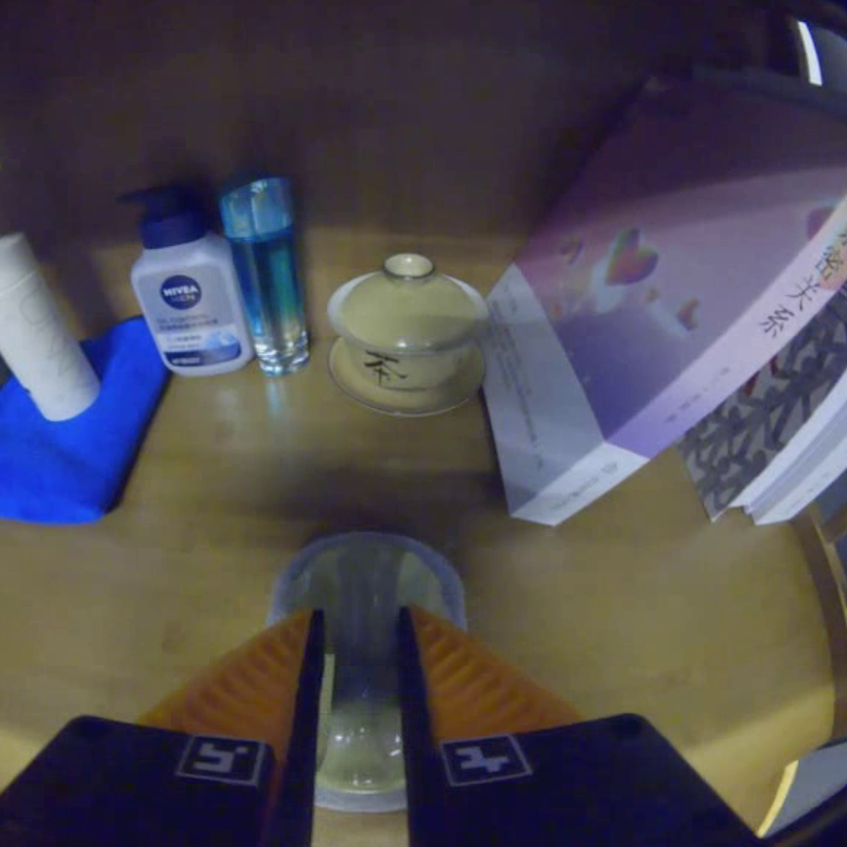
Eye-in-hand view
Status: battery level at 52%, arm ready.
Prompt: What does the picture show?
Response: A gripper with orange fingers holds a clear cup over a wooden surface with bottles, a blue cloth, a lidded bowl and books.

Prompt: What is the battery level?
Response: It is 52%.

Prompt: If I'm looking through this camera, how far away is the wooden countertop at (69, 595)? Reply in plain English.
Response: Depth: 0.178 metres.

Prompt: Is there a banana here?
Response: No, there isn't one.

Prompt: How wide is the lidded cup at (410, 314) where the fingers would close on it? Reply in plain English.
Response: Best guess: 0.071 metres.

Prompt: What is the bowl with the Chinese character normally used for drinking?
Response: Tea

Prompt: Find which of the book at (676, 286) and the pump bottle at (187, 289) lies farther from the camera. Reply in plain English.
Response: That's the pump bottle.

